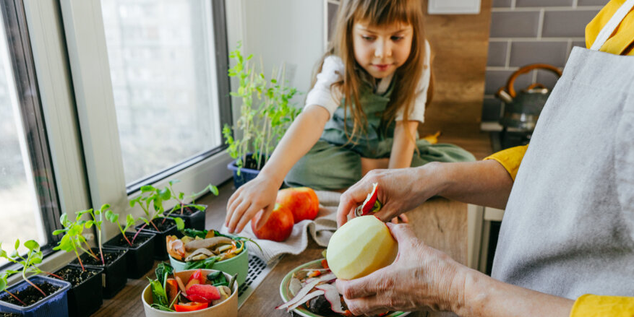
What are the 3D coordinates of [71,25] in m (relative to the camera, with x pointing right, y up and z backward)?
(-0.44, 0.24, -0.80)

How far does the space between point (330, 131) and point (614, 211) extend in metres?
0.98

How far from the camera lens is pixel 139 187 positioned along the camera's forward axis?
3.40ft

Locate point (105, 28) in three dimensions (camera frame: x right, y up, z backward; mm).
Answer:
(-446, 275, -929)

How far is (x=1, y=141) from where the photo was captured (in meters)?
0.76

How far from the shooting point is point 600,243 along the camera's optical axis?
510 mm

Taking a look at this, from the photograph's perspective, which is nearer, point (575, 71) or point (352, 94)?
point (575, 71)

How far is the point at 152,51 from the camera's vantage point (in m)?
1.12

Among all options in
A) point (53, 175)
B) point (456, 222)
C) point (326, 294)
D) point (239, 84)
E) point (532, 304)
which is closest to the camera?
point (532, 304)

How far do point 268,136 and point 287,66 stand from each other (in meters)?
0.33

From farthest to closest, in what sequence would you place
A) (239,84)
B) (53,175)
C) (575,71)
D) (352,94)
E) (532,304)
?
1. (239,84)
2. (352,94)
3. (53,175)
4. (575,71)
5. (532,304)

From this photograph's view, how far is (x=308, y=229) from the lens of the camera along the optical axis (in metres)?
0.93

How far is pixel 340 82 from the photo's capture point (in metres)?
1.19

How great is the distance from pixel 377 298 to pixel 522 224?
229 mm

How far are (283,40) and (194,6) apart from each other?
33 centimetres

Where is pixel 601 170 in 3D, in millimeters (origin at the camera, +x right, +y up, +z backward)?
(328, -13, -499)

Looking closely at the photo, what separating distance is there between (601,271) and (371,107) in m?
0.84

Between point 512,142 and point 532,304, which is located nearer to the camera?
point 532,304

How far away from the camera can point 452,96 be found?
2.00 meters

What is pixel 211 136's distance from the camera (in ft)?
4.65

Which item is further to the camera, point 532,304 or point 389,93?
point 389,93

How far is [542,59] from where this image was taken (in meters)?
1.98
